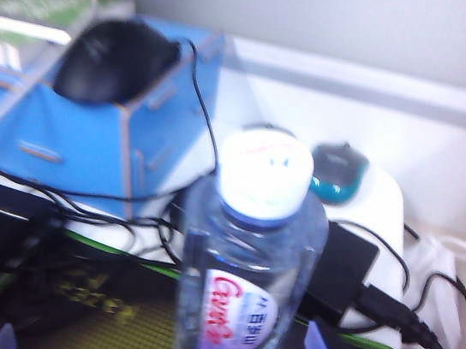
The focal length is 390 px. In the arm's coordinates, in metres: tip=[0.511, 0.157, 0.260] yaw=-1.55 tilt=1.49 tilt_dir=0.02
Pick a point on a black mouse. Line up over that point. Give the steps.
Black mouse: pixel (117, 58)
Spot straight below the gripper: below the picture
Gap right in the picture ≈ -0.054 m
Gap up in the picture ≈ 0.228 m
Picture right, in the arm's axes = (cos(yaw), sin(yaw)) = (cos(-1.55), sin(-1.55)) = (0.021, -1.000)
Picture up, in the arm's axes = (-sin(yaw), cos(yaw)) = (1.000, 0.021)
Move = gap right × picture right + gap up × picture up = -0.054 × (0.021, -1.000) + 0.228 × (1.000, 0.021) = (0.227, 0.059) m
Target = tip + move = (0.511, 0.157) + (0.227, 0.059) = (0.738, 0.216) m
Distance to move = √(0.227² + 0.059²) = 0.235 m
Lined up before the move (within 0.02 m)? 0.235 ≥ 0.02, so no
